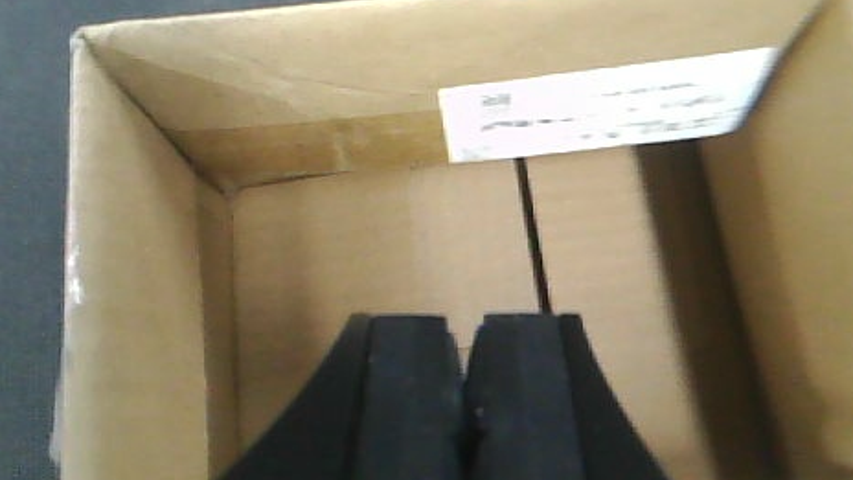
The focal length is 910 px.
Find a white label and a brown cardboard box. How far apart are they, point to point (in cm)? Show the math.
White label: at (699, 96), depth ≈ 29.0 cm
Brown cardboard box: at (769, 284), depth ≈ 30.8 cm
Offset in the image plane ≈ 6.9 cm
Depth offset = 30.8 − 29.0 = 1.8 cm
Distance = √(offset in the image plane² + depth offset²) = √(6.9² + 1.8²) = 7.1 cm
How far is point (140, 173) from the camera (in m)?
0.242
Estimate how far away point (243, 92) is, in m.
0.260
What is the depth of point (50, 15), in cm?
40.5
